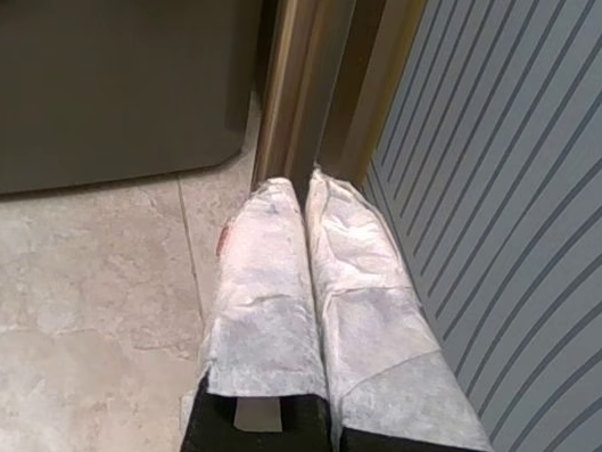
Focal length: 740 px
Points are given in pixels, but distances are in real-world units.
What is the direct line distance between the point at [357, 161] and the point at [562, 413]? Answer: Going straight from the point at [357, 161] to the point at [562, 413] covers 19.6 cm.
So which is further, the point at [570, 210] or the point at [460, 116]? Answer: Of the point at [570, 210] and the point at [460, 116], the one farther from the camera is the point at [460, 116].
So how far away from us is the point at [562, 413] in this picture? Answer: The depth at the point at [562, 413] is 25.9 cm.
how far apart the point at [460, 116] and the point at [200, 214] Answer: The Euclidean distance from the point at [460, 116] to the point at [200, 214] measures 63.7 cm.
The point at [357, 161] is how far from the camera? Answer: From the lens, the point at [357, 161] is about 41.7 cm away.
